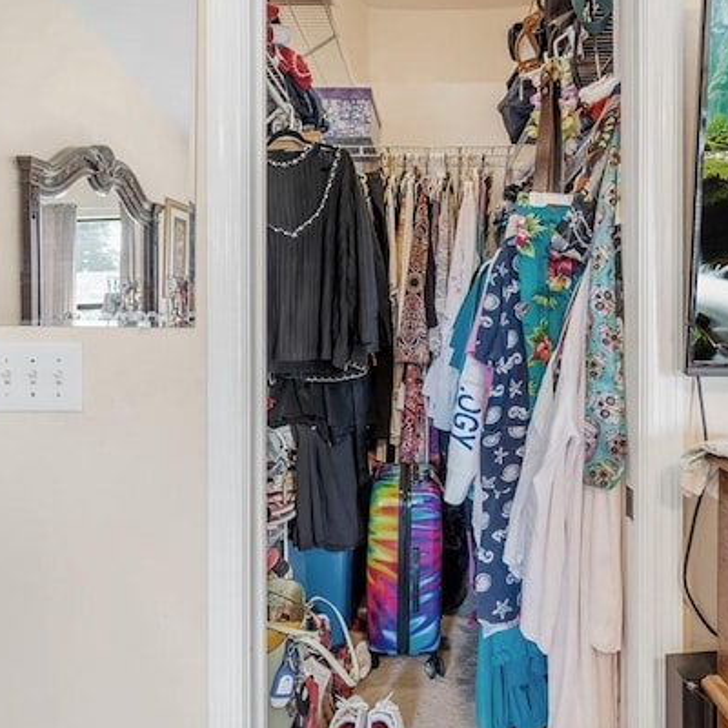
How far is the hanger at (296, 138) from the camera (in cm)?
161.9
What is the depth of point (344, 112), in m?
2.133
